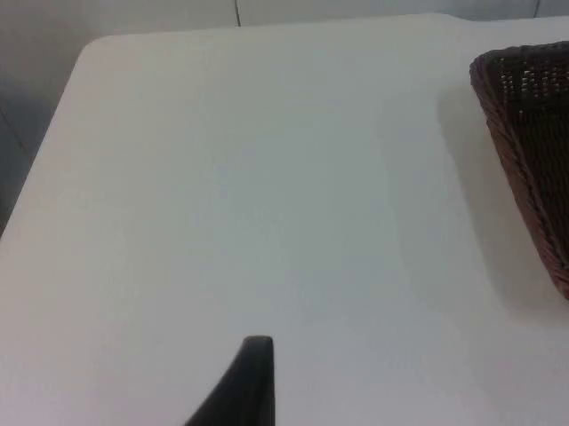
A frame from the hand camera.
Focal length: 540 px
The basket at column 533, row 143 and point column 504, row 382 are 25.5 centimeters apart.
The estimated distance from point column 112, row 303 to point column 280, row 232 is 16.0 centimeters.
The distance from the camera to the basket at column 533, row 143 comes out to 54.3 centimeters.
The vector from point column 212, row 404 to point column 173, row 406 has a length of 31.2 centimeters.
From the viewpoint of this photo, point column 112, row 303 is 47.1 centimeters away.
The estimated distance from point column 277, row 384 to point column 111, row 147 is 33.6 centimeters.
